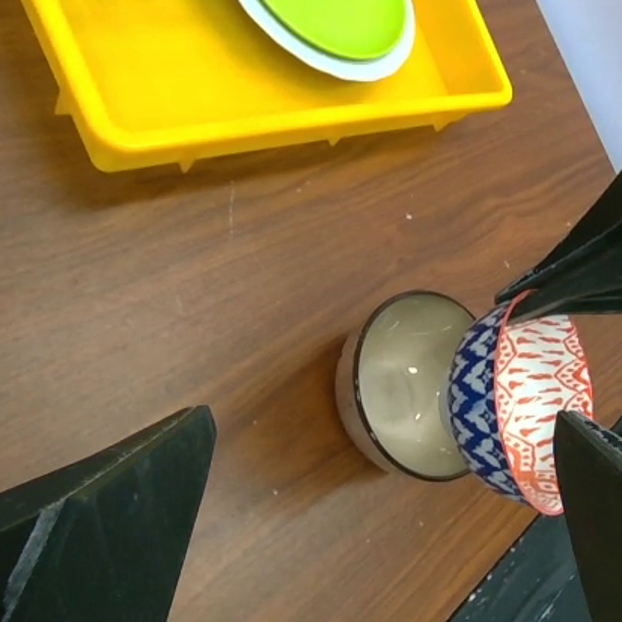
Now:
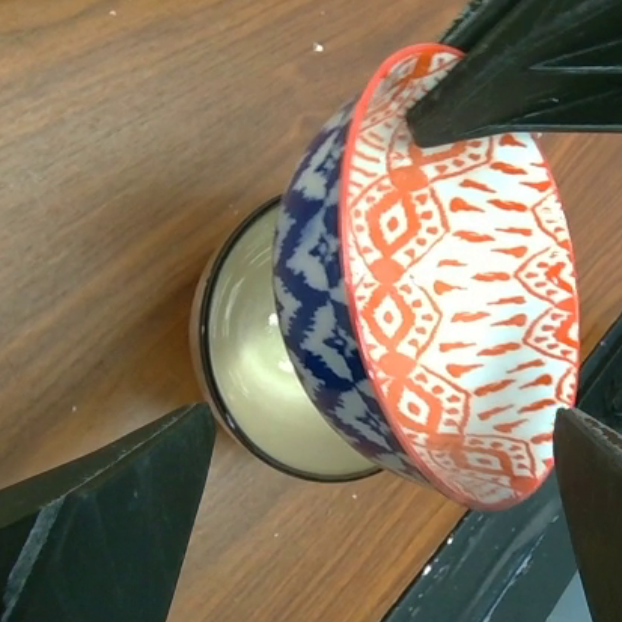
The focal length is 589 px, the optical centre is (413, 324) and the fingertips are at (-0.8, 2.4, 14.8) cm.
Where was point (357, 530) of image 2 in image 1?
[423, 551]
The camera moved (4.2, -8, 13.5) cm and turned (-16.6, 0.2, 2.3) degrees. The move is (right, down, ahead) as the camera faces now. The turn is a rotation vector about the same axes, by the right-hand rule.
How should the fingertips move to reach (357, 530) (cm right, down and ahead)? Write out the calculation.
Match in image 1: (423, 551)
Lens distortion: small
Corrected for the turn = (423, 551) rotated by (16.6, -0.2, -2.3) degrees = (426, 370)
Parallax in y = 370 − 530 = -160 px
Pixels from centre = 370 − 324 = 46 px
Depth = (focal length × move down − pixels from centre × move ahead) ÷ parallax = (589 × (-8) − 46 × 13.5) ÷ (-160) = (-4712 − 621) ÷ (-160) = -5333 ÷ (-160) = 33.3 cm
Right of the camera = (x − centre x) × depth ÷ focal length = (357 − 413) × 33.3 ÷ 589 = -3.2 cm
Down from the camera = (y − centre y) × depth ÷ focal length = (530 − 324) × 33.3 ÷ 589 = 11.6 cm
From the fingertips = (right, down, depth) − fingertips = (-3.2, 11.6, 33.3) − (-0.8, 2.4, 14.8) = (-2.4, 9.2, 18.5) cm
Between the fingers? no
